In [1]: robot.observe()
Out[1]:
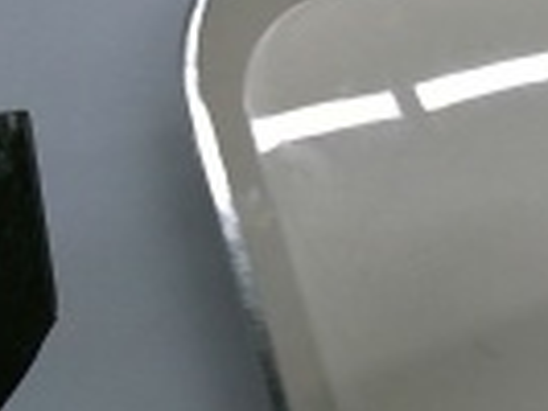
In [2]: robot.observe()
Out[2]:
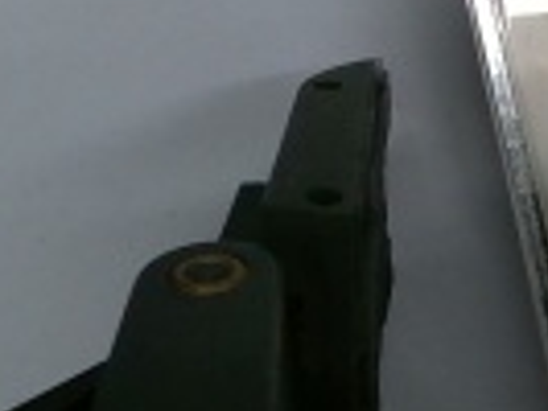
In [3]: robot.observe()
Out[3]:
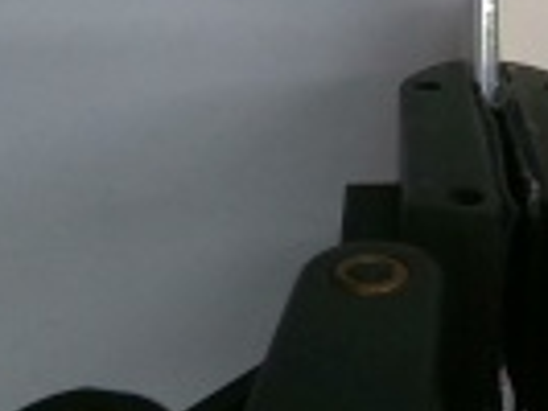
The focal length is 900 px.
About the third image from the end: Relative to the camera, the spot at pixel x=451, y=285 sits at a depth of 6.0 inches.
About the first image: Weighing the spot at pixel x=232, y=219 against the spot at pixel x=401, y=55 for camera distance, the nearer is the spot at pixel x=232, y=219.
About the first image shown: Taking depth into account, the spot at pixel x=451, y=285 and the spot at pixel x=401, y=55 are 1.8 inches apart.
